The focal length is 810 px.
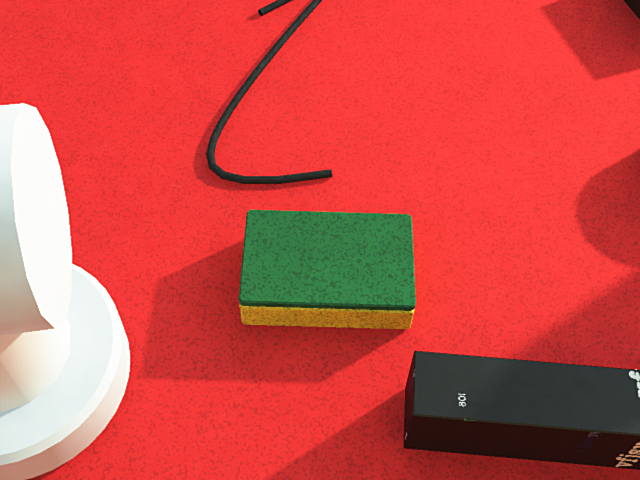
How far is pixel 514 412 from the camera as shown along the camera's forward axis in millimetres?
425

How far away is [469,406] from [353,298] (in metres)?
0.10

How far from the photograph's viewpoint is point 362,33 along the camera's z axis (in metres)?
0.66

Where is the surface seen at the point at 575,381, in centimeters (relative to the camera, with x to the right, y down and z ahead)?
(13.7, 7.6, 43.6)

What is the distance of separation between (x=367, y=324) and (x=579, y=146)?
0.22 m

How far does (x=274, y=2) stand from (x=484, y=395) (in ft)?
1.27

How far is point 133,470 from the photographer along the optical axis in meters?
0.46

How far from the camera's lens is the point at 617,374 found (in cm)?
43.8

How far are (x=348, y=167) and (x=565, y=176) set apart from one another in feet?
0.51

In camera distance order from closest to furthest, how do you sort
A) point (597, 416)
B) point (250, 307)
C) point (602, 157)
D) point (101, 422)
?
point (597, 416) → point (101, 422) → point (250, 307) → point (602, 157)

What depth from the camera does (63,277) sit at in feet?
1.28

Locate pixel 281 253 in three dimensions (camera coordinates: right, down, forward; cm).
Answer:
(-2.4, 0.8, 50.3)

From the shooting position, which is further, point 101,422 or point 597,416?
point 101,422

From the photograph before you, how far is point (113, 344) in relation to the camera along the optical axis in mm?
462

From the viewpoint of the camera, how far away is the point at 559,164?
1.922 feet

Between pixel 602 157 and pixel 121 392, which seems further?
pixel 602 157

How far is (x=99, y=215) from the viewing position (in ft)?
1.82

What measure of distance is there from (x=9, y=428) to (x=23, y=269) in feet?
0.49

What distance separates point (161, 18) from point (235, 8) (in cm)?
6.1

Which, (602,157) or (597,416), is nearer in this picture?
(597,416)

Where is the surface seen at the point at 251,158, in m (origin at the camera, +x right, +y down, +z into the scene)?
(-0.049, -0.059, 0.585)

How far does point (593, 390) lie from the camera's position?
17.05 inches

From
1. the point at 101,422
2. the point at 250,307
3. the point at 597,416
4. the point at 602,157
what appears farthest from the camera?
the point at 602,157
